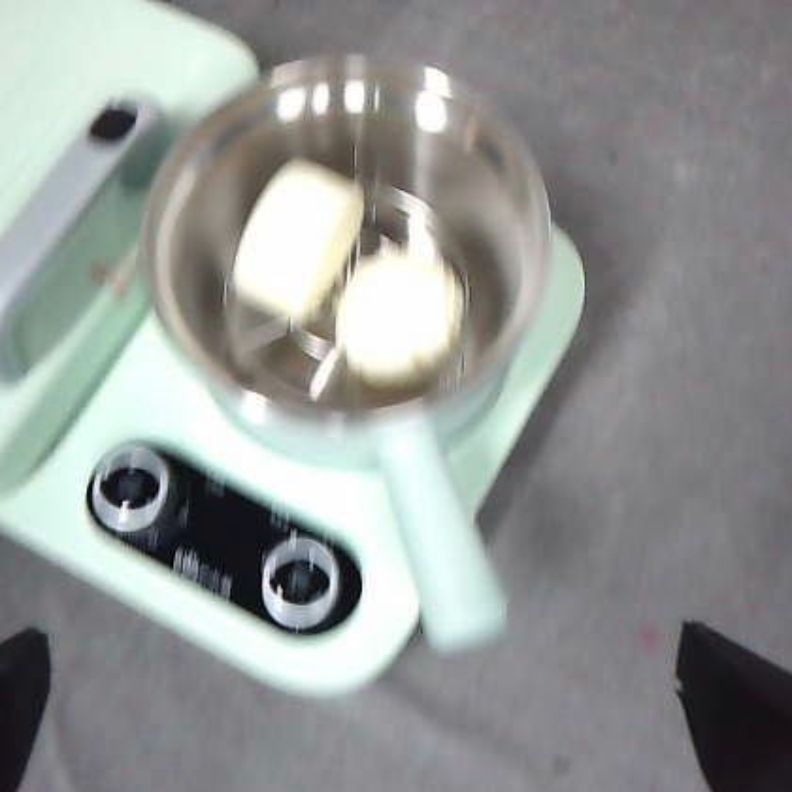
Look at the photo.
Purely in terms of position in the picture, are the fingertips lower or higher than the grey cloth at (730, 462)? Lower.
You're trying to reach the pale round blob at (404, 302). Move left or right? Right.
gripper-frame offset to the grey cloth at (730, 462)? Right by 19.0 cm, down by 9.4 cm, forward by 30.4 cm.
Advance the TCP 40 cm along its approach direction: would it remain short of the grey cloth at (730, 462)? No.
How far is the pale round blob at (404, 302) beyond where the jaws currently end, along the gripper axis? Around 23.2 cm.
